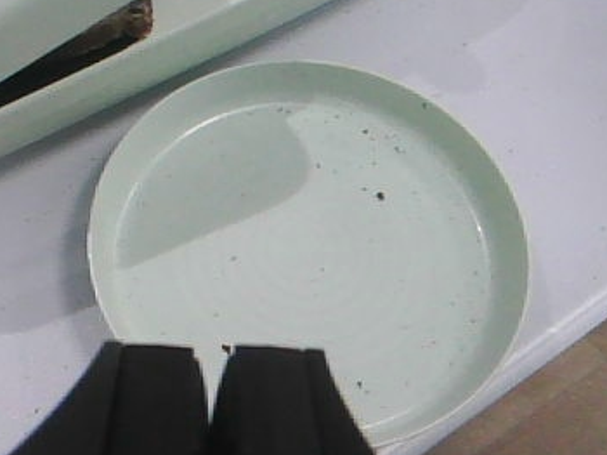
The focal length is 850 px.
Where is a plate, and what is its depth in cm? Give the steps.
Pixel: (288, 204)
Edges: (106, 166), (522, 311)
Size in pixels = sqrt((522 - 106)^2 + (311 - 166)^2) = 441 px
Actual size: about 18.4 cm
Distance from the camera = focal length * actual size / size in pixels = 850 * 18.4 / 441 = 35.5 cm
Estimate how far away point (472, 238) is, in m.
0.38
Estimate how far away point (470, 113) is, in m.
0.42
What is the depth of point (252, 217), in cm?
37.9
